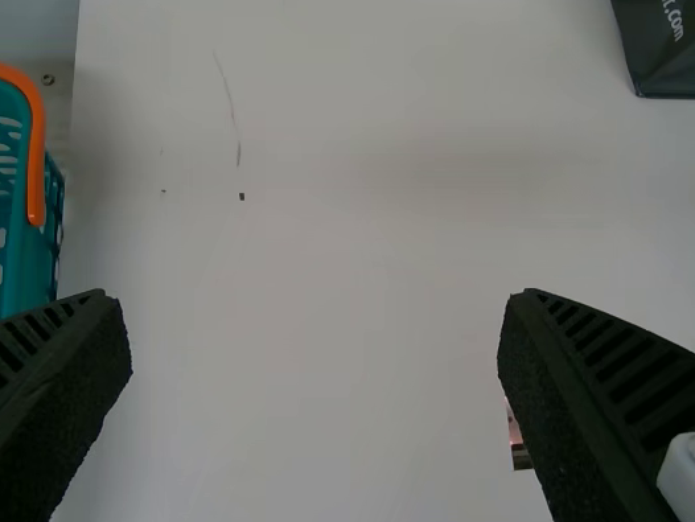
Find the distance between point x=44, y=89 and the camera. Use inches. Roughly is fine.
19 inches
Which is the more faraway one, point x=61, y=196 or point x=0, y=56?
point x=0, y=56
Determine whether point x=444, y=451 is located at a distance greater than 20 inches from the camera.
no
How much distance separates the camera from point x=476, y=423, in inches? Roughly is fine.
14 inches
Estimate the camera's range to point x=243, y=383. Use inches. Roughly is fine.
14 inches
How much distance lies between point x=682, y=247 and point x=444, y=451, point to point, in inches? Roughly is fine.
10 inches
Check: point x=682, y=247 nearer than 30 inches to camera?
yes
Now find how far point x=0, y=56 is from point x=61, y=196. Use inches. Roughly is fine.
10 inches
